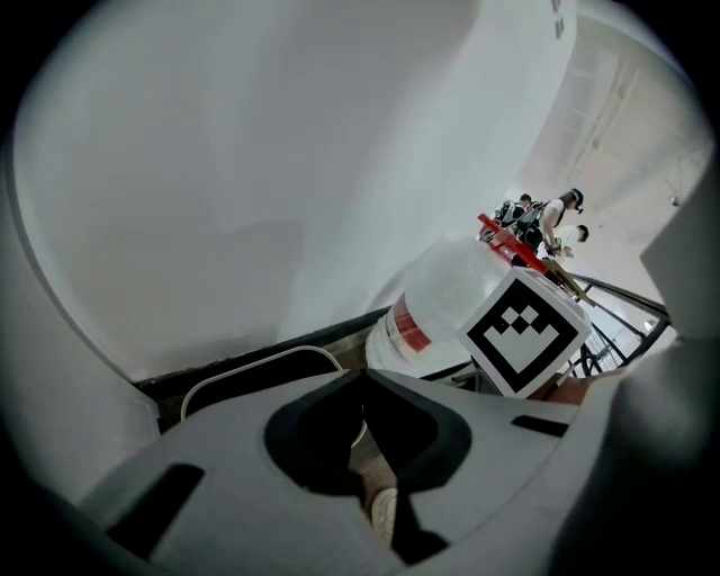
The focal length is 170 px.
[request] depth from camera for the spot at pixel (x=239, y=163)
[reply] 11.3 centimeters
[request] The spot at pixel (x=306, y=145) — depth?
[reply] 13.7 centimeters
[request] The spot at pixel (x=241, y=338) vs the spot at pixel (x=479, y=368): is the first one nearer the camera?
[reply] No
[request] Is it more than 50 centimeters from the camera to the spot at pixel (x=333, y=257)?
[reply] No
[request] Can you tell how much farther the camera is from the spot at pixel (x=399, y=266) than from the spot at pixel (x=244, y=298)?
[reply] 22.4 centimeters
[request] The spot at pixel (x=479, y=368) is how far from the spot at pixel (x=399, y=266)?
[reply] 36.7 centimeters
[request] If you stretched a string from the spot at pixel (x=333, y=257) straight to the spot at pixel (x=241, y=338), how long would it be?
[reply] 22.6 centimeters
